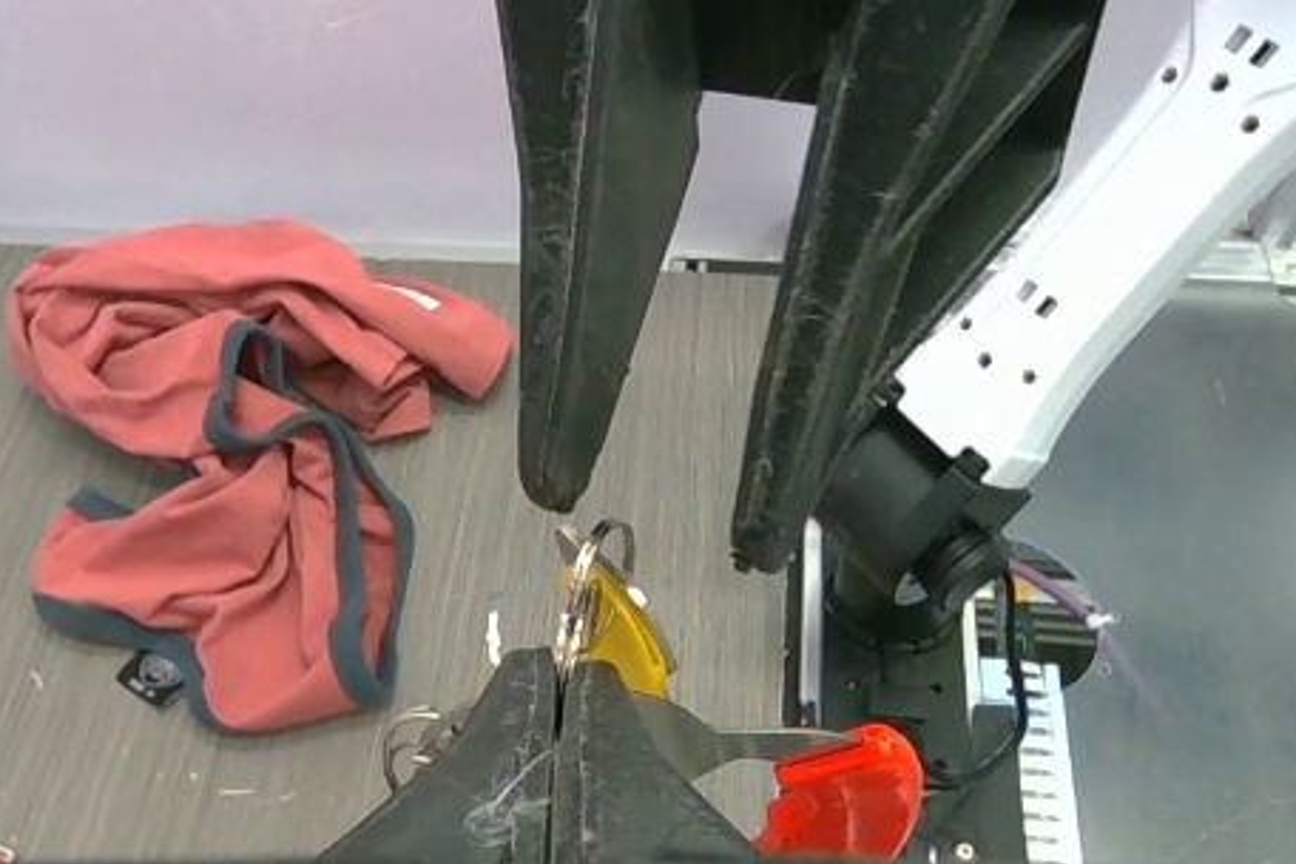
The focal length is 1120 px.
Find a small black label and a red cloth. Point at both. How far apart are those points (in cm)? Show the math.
Small black label: pixel (152, 675), depth ≈ 58.4 cm
Red cloth: pixel (260, 575), depth ≈ 59.1 cm
Gap in the image plane ≈ 7.6 cm
Depth gap = 59.1 - 58.4 = 0.7 cm
Straight-line distance = sqrt(gap in the image plane^2 + depth gap^2) = sqrt(7.6^2 + 0.7^2) = 7.6 cm
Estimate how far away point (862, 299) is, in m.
0.12
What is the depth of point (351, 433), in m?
0.63
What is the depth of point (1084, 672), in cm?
55.1
